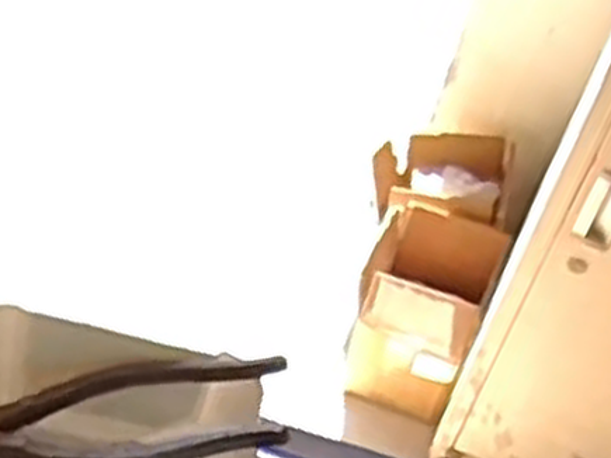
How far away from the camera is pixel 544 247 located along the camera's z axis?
126.7 centimetres

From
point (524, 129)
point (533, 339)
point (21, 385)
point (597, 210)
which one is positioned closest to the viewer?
point (21, 385)

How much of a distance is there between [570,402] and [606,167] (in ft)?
1.262

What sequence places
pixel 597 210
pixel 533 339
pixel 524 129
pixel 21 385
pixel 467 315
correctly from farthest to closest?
1. pixel 524 129
2. pixel 467 315
3. pixel 533 339
4. pixel 597 210
5. pixel 21 385

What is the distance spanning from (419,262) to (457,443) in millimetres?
277

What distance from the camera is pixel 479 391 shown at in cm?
146.8

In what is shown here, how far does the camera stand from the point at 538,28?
1646mm

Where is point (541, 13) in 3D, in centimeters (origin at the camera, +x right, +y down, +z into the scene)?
(33.8, -30.9, 162.8)

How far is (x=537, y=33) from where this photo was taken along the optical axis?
1.651 metres

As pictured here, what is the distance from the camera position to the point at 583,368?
136.0 cm

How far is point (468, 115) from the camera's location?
1.755 meters

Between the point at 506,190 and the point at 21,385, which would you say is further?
the point at 506,190

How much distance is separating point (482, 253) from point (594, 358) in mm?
331

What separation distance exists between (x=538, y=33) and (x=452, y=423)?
580 millimetres

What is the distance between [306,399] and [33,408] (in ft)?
4.975

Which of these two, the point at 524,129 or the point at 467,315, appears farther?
the point at 524,129

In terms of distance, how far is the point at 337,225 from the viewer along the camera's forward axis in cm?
188.5

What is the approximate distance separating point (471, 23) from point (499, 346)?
0.529m

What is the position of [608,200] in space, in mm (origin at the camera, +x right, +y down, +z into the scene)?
(315, -30, 1177)

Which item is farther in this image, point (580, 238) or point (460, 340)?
point (460, 340)

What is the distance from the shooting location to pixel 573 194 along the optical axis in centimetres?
120.1

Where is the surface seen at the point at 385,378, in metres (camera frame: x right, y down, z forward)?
(0.117, 0.220, 1.636)

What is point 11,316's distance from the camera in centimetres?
45.3
